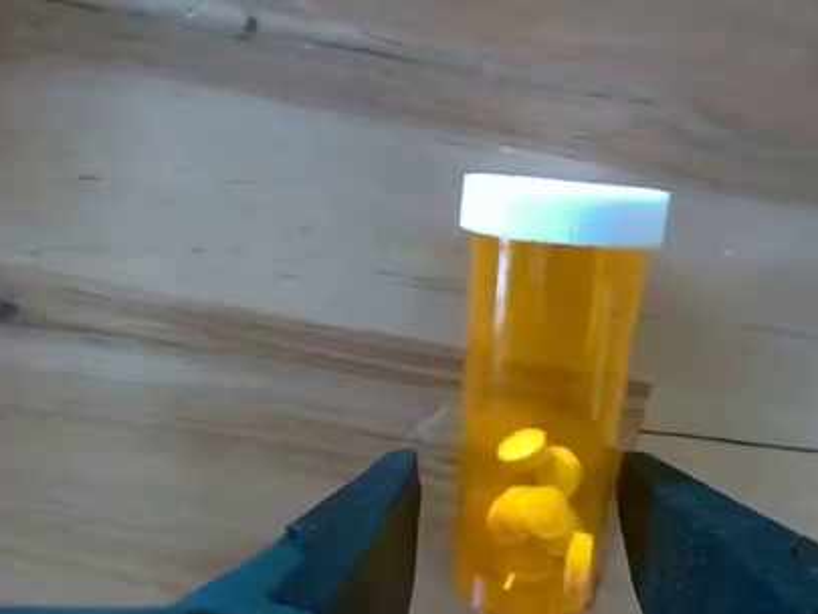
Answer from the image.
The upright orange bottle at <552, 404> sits 2 cm from the gripper's fingertips.
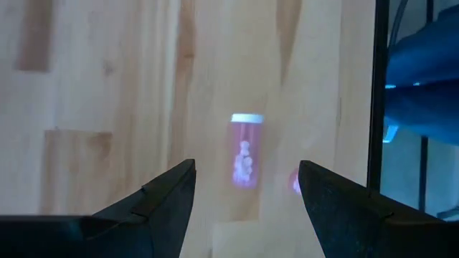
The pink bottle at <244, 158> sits 12 cm from the gripper's fingertips.
